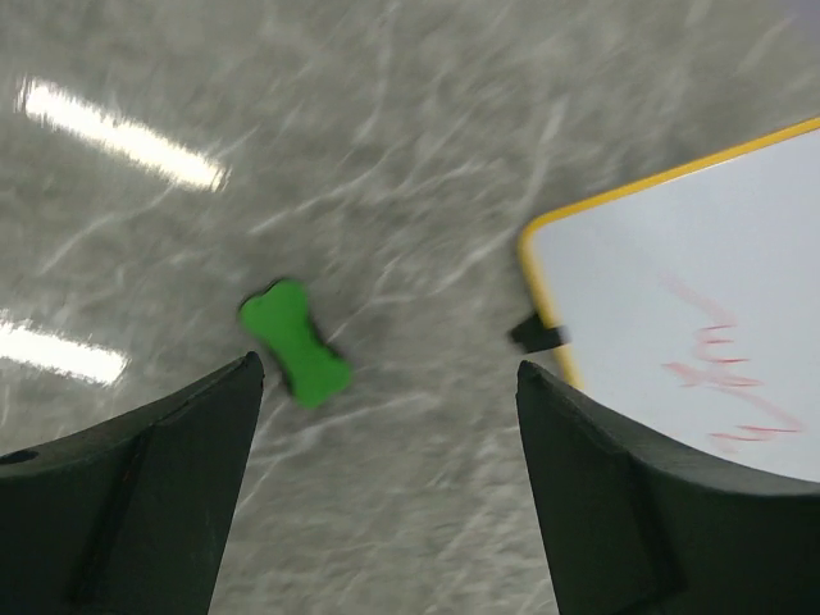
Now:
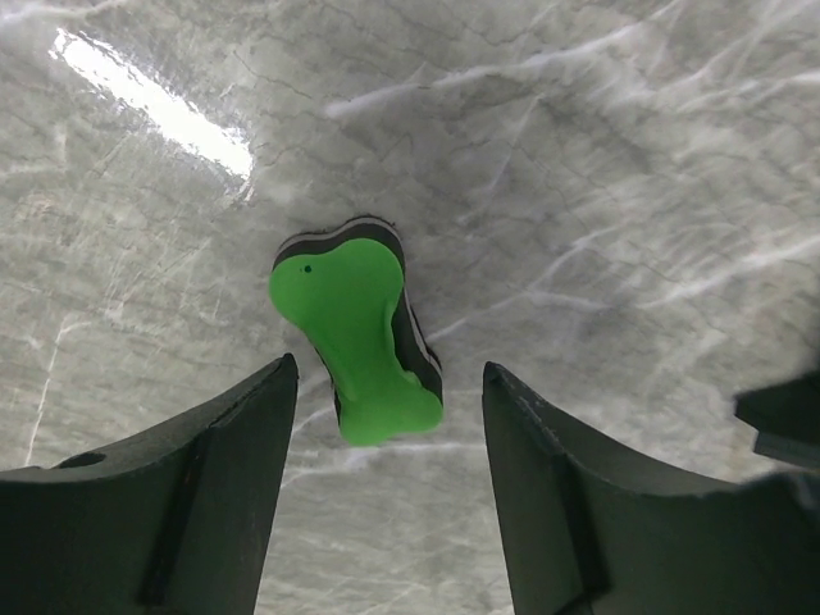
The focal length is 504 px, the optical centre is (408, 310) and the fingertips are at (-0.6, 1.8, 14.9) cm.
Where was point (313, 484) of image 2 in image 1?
[286, 468]
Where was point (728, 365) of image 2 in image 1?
[494, 316]
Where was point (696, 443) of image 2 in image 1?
[501, 371]
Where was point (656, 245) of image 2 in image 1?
[425, 260]
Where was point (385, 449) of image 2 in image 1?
[325, 424]
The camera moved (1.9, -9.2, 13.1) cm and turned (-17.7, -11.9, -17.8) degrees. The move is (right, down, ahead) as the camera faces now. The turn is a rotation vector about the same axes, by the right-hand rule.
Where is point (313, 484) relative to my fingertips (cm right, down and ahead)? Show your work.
Same point in image 1: (286, 468)
Lens distortion: small
With the camera's turn undone = (286, 468) rotated by (17.7, 11.9, 17.8) degrees = (379, 281)
Disparity in y = 281 - 484 = -203 px
Pixels from centre = 281 - 310 = -29 px
Depth = (focal length * move down - pixels from centre * move ahead) / disparity = (504 * (-9.2) - (-29) * 13.1) / (-203) = (-4636.8 - (-379.9)) / (-203) = -4256.9 / (-203) = 21.0 cm
Right of the camera = (x - centre x) * depth / focal length = (313 - 408) * 21.0 / 504 = -4.0 cm
Down from the camera = (y - centre y) * depth / focal length = (484 - 310) * 21.0 / 504 = 7.2 cm
Offset = (right, down, depth) - fingertips = (-4.0, 7.2, 21.0) - (-0.6, 1.8, 14.9) = (-3.4, 5.4, 6.1) cm
Between the fingers? no
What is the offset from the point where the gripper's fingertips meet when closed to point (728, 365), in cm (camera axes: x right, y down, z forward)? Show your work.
Same point in image 1: (494, 316)
Lens distortion: small
With the camera's turn undone = (494, 316) rotated by (17.7, 11.9, 17.8) degrees = (631, 200)
Disparity in y = 200 - 365 = -165 px
Pixels from centre = 200 - 310 = -110 px
Depth = (focal length * move down - pixels from centre * move ahead) / disparity = (504 * (-9.2) - (-110) * 13.1) / (-165) = (-4636.8 - (-1441)) / (-165) = -3195.8 / (-165) = 19.4 cm
Right of the camera ≈ 12.5 cm
Down from the camera ≈ 2.1 cm
Offset = (right, down, depth) - fingertips = (12.5, 2.1, 19.4) - (-0.6, 1.8, 14.9) = (13.1, 0.3, 4.5) cm
Between the fingers? no
